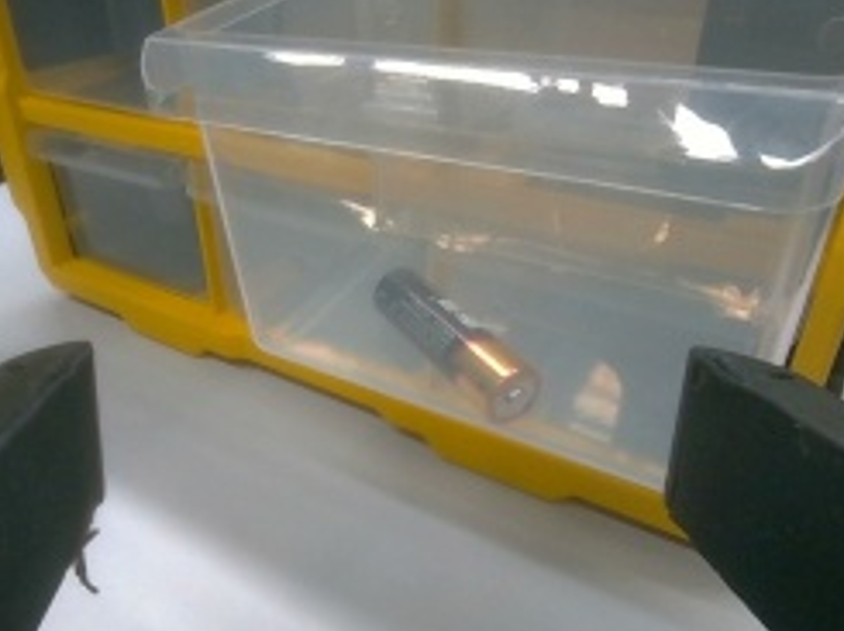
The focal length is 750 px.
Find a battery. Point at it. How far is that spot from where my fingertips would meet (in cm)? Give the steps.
Where the fingertips would meet: at (374, 374), depth ≈ 11.2 cm
Battery: at (456, 339), depth ≈ 15.0 cm
Forward = object depth − fingertip depth = 15.0 − 11.2 = 3.8 cm
Right of the fingertips ≈ 1.9 cm
Down from the fingertips ≈ -0.5 cm
Distance = √(forward² + right² + down²) = √(3.8² + 1.9² + (-0.5)²) = 4.3 cm
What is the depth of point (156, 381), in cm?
37.3
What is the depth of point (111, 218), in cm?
40.1
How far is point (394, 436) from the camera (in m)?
0.327
